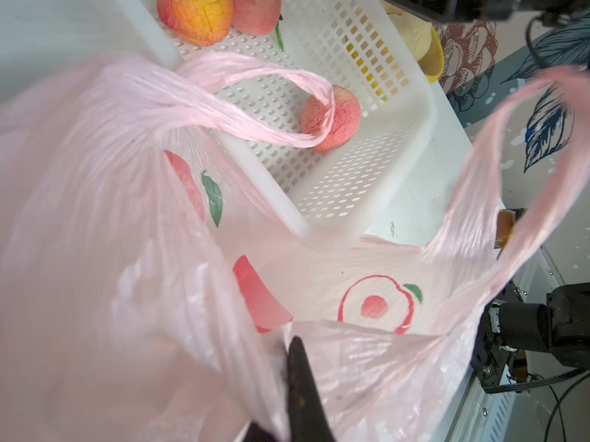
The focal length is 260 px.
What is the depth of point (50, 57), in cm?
21.6
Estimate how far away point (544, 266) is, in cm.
57.8
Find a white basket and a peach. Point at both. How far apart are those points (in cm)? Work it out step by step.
White basket: at (327, 193), depth ≈ 26.7 cm
Peach: at (195, 3), depth ≈ 23.1 cm
Offset in the image plane ≈ 19.8 cm
Depth offset = 26.7 - 23.1 = 3.6 cm
Straight-line distance = √(offset in the image plane² + depth offset²) = √(19.8² + 3.6²) = 20.1 cm
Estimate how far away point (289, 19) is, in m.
0.36
